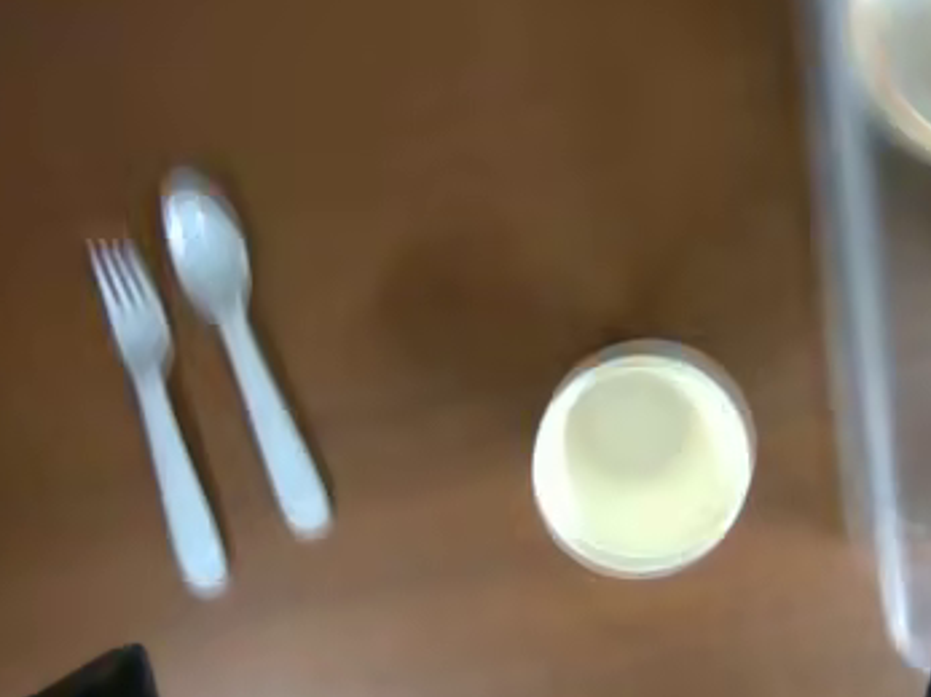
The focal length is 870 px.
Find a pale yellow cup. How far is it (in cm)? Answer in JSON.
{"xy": [639, 457], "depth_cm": 31.4}
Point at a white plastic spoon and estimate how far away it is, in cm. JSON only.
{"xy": [242, 355], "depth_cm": 39.3}
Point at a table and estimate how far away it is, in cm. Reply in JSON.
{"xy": [497, 113], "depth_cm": 37.6}
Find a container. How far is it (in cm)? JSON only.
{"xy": [849, 298], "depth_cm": 37.7}
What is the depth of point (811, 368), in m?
0.382
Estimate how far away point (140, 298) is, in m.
0.394
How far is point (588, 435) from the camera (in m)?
0.314
